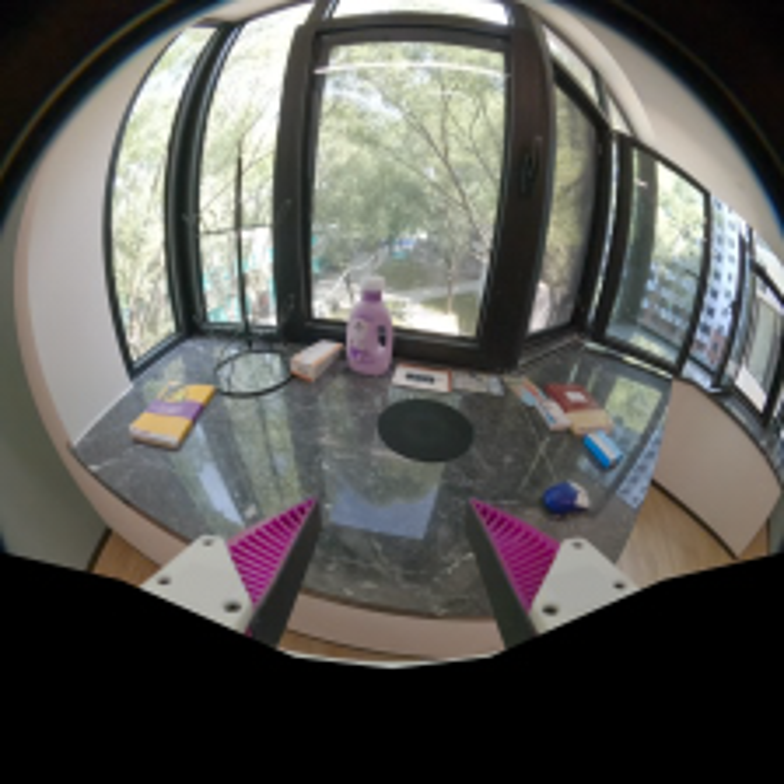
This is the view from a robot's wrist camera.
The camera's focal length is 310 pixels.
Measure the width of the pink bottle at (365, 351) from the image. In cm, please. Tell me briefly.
The real width of the pink bottle at (365, 351) is roughly 11.3cm.
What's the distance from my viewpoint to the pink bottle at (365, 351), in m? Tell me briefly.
From the lens, the pink bottle at (365, 351) is about 0.829m away.
